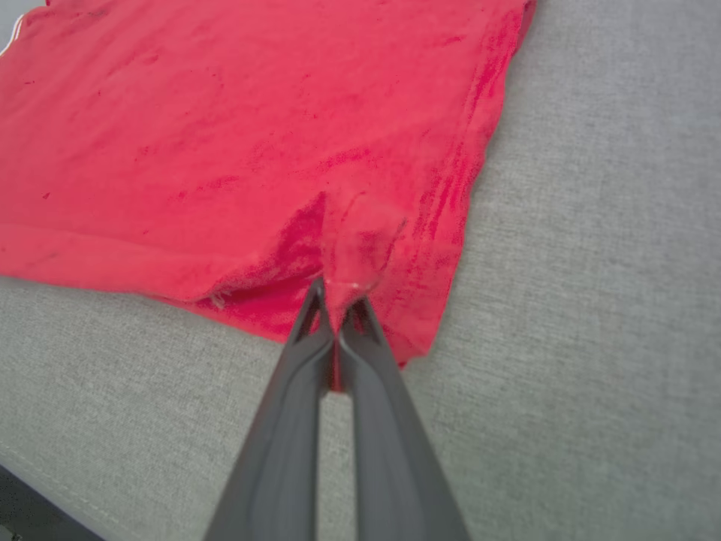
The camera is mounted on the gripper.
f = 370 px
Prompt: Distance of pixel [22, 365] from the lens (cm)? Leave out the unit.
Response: 17.4

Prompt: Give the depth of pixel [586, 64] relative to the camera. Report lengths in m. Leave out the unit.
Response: 0.195

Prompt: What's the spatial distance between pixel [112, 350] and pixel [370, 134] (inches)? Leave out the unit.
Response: 6.6

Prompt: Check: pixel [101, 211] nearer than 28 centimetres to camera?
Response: yes

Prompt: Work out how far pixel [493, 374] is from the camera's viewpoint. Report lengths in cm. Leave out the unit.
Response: 14.1

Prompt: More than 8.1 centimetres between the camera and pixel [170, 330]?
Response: yes

